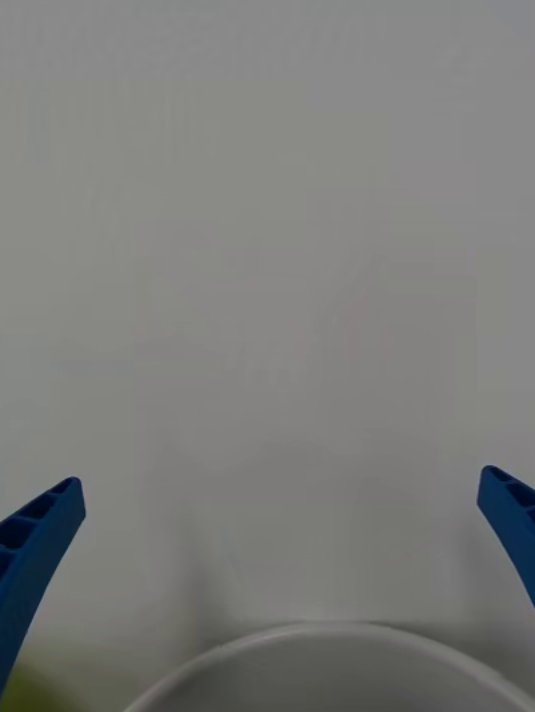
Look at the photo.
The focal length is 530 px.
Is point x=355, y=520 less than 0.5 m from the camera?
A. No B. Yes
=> B
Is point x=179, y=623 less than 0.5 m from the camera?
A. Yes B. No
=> A
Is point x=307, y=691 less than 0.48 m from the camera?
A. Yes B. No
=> A
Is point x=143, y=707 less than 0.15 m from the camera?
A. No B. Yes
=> A
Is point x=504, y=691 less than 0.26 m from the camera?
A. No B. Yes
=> B
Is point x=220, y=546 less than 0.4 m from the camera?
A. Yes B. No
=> A
